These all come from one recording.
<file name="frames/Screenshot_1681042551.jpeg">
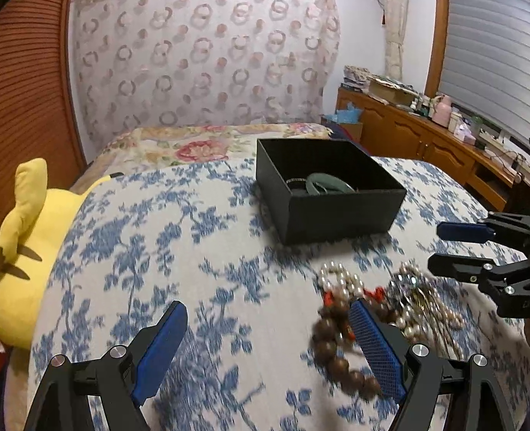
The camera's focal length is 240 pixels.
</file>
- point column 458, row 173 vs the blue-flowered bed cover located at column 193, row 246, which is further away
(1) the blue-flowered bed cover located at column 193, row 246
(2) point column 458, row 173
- (2) point column 458, row 173
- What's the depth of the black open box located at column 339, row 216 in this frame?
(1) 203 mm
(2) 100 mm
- (1) 203 mm
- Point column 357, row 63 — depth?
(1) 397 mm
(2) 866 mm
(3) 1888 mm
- (3) 1888 mm
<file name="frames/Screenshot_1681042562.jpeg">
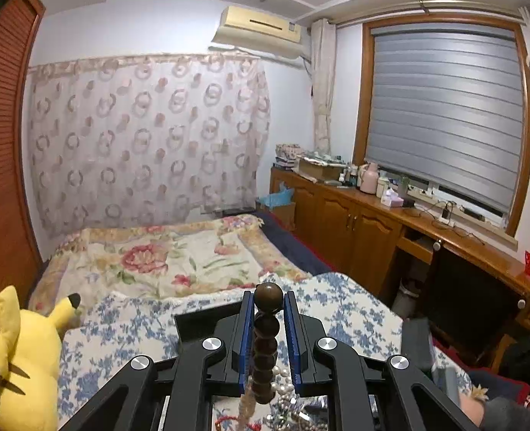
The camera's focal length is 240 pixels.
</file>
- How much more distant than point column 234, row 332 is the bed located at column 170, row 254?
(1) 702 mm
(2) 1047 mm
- (2) 1047 mm
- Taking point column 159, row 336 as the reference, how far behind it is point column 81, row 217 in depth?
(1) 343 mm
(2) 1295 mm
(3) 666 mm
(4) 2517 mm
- (2) 1295 mm
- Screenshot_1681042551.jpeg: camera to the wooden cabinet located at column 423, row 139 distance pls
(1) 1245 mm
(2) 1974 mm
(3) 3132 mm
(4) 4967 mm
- (1) 1245 mm
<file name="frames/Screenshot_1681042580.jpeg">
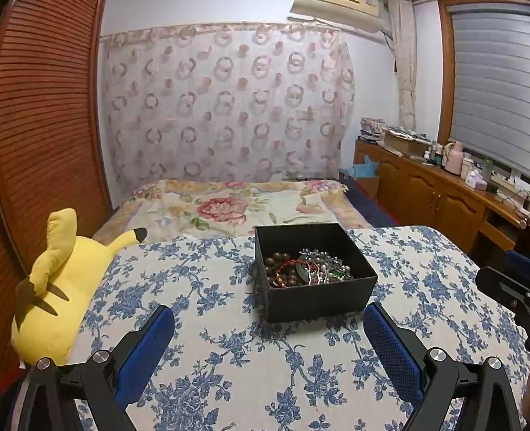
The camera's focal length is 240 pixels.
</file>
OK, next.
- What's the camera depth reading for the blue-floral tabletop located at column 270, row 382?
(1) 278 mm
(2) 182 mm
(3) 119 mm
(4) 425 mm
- (2) 182 mm
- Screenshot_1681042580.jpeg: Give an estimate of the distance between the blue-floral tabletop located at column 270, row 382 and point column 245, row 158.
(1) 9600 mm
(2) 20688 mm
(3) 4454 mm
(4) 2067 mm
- (4) 2067 mm
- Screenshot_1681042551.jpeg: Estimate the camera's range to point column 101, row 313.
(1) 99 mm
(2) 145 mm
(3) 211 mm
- (2) 145 mm
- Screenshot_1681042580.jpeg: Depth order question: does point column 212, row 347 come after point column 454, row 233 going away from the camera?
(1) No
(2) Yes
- (1) No
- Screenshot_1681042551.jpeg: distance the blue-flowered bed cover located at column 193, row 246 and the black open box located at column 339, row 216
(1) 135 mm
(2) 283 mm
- (1) 135 mm
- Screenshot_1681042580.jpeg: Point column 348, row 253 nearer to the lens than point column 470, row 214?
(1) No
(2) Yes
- (2) Yes
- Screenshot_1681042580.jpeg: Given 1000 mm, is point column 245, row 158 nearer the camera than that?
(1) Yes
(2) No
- (2) No
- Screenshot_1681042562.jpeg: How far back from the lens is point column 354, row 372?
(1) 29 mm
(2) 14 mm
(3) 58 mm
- (3) 58 mm
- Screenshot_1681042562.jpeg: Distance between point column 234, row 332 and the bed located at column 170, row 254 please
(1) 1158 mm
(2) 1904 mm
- (1) 1158 mm
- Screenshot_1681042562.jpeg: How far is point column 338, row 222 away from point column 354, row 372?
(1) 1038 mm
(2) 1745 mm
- (2) 1745 mm
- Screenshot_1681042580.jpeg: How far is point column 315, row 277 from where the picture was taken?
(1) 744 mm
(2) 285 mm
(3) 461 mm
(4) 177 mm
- (2) 285 mm
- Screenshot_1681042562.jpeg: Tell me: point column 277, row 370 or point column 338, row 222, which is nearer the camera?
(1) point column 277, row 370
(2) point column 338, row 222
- (1) point column 277, row 370
